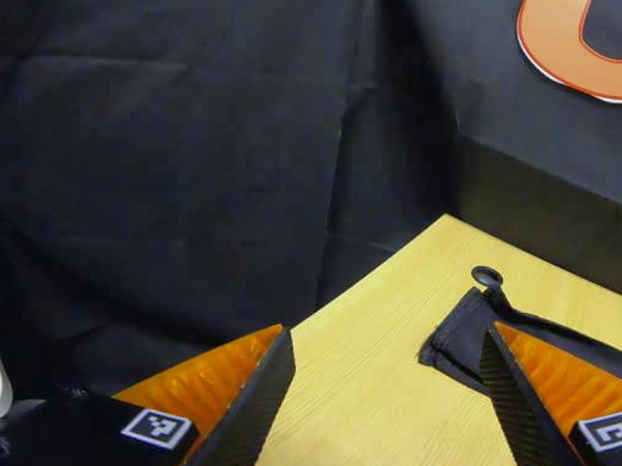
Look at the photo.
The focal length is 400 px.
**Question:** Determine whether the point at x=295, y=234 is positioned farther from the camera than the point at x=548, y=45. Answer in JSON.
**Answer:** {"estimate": true}

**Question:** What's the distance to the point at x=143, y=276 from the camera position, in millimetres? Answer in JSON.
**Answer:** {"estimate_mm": 760}

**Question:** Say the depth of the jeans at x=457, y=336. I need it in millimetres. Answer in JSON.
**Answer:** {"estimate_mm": 432}

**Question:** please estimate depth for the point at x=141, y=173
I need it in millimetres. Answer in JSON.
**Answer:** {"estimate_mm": 623}

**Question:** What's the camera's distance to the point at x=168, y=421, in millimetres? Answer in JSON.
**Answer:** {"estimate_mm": 83}

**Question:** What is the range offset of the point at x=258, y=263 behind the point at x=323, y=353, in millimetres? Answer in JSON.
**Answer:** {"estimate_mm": 409}

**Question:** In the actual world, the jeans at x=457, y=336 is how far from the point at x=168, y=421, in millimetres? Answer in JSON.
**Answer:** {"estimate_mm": 416}

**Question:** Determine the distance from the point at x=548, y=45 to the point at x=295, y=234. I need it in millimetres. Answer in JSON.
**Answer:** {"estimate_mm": 621}

